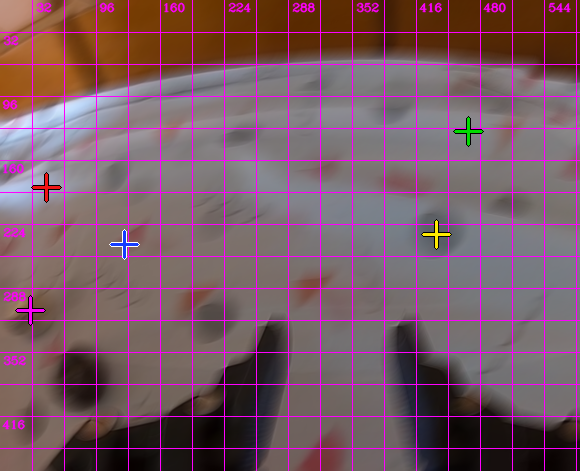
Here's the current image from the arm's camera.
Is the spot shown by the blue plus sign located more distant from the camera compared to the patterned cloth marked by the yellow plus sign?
yep

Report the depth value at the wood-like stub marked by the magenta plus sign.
I'd say 245 millimetres.

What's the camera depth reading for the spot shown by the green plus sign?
Roughly 273 millimetres from the viewpoint.

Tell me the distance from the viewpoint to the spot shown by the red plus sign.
Roughly 355 millimetres.

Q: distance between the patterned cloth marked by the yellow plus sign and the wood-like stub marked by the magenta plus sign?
~314 millimetres

